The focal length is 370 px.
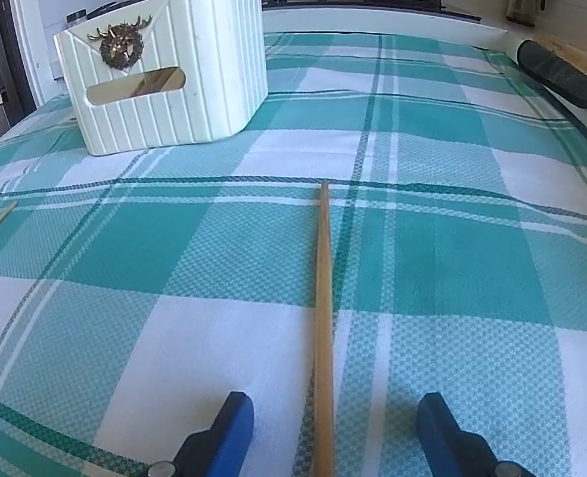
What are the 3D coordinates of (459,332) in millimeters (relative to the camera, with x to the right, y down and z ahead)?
(66, 36, 132)

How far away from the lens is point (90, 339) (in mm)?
146

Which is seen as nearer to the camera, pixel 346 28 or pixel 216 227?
pixel 216 227

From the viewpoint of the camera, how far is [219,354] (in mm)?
136

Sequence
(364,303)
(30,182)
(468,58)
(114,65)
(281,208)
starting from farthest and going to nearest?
1. (468,58)
2. (30,182)
3. (114,65)
4. (281,208)
5. (364,303)

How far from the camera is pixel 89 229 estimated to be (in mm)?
211

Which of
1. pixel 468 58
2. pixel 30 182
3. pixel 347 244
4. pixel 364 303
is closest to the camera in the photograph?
pixel 364 303

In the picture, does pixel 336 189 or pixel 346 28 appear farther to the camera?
pixel 346 28

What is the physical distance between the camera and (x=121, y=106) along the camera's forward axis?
0.862 feet

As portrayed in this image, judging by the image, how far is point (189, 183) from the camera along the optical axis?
0.23m

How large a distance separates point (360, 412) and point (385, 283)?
0.06 metres

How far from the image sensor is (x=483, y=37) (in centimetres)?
53.2

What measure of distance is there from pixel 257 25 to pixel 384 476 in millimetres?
332

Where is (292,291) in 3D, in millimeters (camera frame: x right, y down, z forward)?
(0, 23, 156)

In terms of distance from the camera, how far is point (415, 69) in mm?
421

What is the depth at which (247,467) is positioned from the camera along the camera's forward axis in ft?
0.33

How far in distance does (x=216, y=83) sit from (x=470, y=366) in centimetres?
24.3

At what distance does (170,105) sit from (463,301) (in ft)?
0.80

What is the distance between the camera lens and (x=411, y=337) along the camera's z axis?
0.13 metres

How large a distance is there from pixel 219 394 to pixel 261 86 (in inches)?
11.18

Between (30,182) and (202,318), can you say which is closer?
(202,318)

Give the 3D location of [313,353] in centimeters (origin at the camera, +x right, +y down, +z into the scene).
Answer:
(0.7, 4.3, 13.3)

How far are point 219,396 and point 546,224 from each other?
7.69 inches
